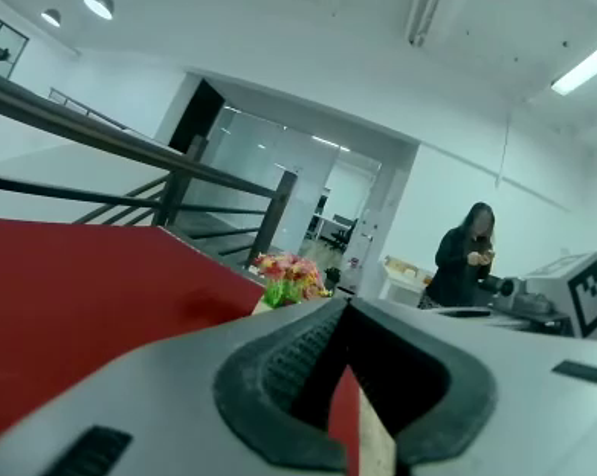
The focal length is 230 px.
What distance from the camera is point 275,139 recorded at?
14.620 feet

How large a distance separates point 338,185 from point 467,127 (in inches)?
110.60

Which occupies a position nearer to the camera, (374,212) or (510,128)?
(510,128)

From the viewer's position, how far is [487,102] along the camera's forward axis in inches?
73.27

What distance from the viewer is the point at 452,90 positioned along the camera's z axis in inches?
76.81

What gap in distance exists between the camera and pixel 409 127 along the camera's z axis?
84.06 inches

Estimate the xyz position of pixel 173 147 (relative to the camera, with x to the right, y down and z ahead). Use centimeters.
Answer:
(-231.5, -151.3, 380.4)

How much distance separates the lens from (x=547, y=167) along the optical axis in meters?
1.752

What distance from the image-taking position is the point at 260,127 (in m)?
4.515

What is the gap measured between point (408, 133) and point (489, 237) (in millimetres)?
1411

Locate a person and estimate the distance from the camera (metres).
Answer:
(469, 255), 1.461 metres

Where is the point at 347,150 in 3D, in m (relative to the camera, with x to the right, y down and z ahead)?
(0.920, -1.689, 4.145)

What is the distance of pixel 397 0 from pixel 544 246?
3.567 metres

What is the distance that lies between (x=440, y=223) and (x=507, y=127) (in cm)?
154.2

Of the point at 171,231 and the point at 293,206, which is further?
the point at 293,206

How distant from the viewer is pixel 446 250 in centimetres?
162.9

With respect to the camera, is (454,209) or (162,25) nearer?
(454,209)

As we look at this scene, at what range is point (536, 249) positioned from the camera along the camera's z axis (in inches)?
76.02
